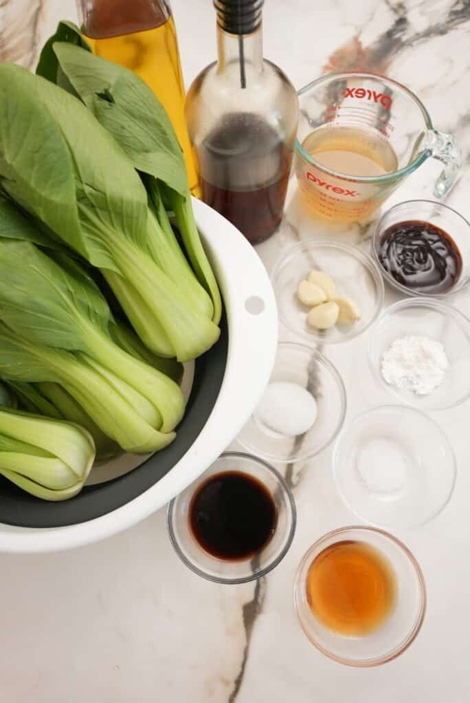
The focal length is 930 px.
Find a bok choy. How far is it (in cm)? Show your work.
Location: (132, 136)
Endpoints: (60, 22), (218, 320)
Span in pixels = sqrt((218 - 60)^2 + (320 - 22)^2) = 337 px
Real span: about 18.8 cm
Distance = focal length * real span / span in pixels = 930 * 18.8 / 337 = 51.9 cm
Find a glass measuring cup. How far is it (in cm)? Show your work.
Location: (363, 143)
Endpoints: (296, 154), (449, 135)
Span in pixels = sqrt((449 - 296)^2 + (154 - 135)^2) = 154 px
Real span: about 11.3 cm
Distance = focal length * real span / span in pixels = 930 * 11.3 / 154 = 68.2 cm
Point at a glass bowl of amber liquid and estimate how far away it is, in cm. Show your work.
Location: (360, 595)
Endpoints: (342, 528), (377, 664)
Span in pixels = sqrt((377 - 342)^2 + (664 - 528)^2) = 140 px
Real span: about 9.4 cm
Distance = focal length * real span / span in pixels = 930 * 9.4 / 140 = 62.4 cm
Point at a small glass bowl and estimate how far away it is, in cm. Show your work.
Location: (397, 619)
Endpoints: (354, 666), (381, 531)
Span in pixels = sqrt((381 - 354)^2 + (666 - 531)^2) = 138 px
Real span: about 9.1 cm
Distance = focal length * real span / span in pixels = 930 * 9.1 / 138 = 61.3 cm
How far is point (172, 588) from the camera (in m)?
0.61
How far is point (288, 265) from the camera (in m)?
0.70
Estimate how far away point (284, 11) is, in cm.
75.7
